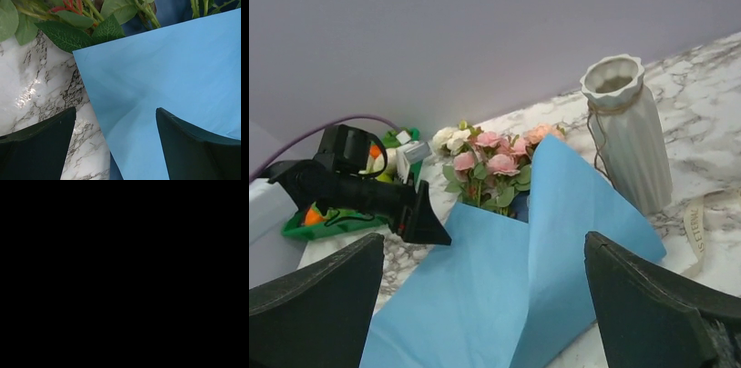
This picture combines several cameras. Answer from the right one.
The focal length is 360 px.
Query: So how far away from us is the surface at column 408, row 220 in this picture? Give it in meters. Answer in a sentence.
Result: In camera coordinates, the surface at column 408, row 220 has a depth of 0.550 m.
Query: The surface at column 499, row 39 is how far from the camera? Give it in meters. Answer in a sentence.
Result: The camera is separated from the surface at column 499, row 39 by 0.717 m.
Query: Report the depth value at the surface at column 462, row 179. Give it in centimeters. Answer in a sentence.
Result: The z-distance from the camera to the surface at column 462, row 179 is 71.0 cm.
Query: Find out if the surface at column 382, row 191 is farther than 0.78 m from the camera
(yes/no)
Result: No
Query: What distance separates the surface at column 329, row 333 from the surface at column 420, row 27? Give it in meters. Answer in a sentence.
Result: The segment joining the surface at column 329, row 333 and the surface at column 420, row 27 has a length of 0.702 m.
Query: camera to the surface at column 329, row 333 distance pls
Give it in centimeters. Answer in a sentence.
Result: The range from the camera to the surface at column 329, row 333 is 10.0 cm.
